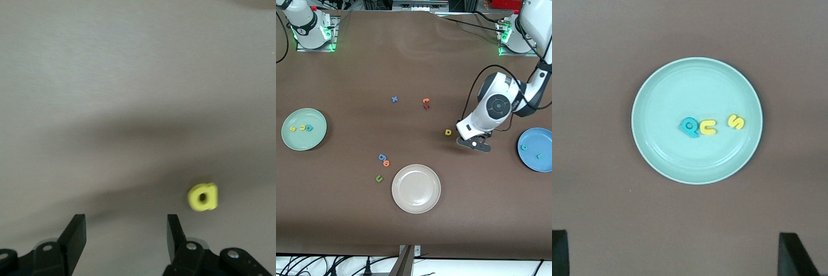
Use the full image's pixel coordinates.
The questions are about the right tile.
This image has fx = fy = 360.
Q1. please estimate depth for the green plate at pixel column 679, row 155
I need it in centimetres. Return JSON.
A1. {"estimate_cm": 57.3}

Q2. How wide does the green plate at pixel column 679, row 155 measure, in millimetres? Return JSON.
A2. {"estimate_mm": 199}

